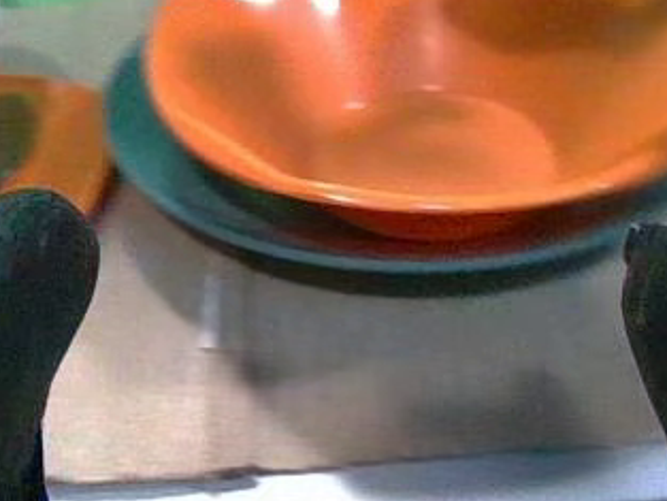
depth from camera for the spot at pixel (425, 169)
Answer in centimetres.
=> Roughly 29.8 cm from the viewpoint.
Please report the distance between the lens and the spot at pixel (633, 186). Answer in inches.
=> The camera is 8.4 in from the spot at pixel (633, 186).
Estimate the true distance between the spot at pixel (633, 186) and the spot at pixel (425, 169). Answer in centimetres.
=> The distance is about 9.5 cm.
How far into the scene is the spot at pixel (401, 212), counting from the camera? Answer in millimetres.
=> Roughly 205 mm.
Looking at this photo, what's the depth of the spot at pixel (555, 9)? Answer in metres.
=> The spot at pixel (555, 9) sits about 0.307 m away.
